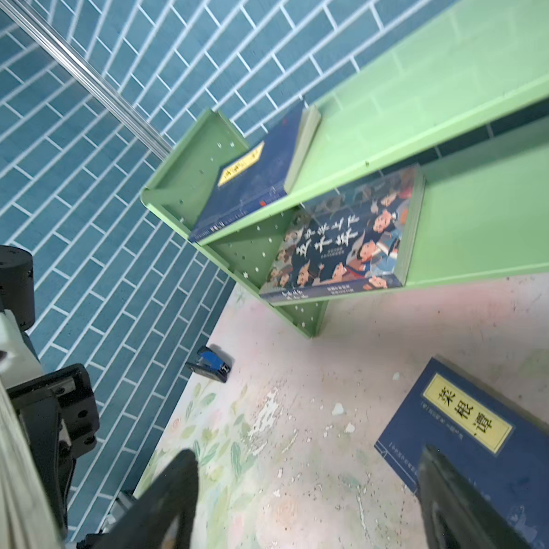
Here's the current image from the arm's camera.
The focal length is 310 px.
The way the large book at [345, 248] must go, vertically in the frame, to land at the yellow label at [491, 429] is down.
For the yellow label versus the navy book at [255, 178] in the camera frame, the vertical direction is down.
To place the navy book at [255, 178] at the yellow label, the robot would have to move it horizontally to the right in the image.
For the yellow label to get to the large book at [345, 248], it must be dragged across the image to the left.
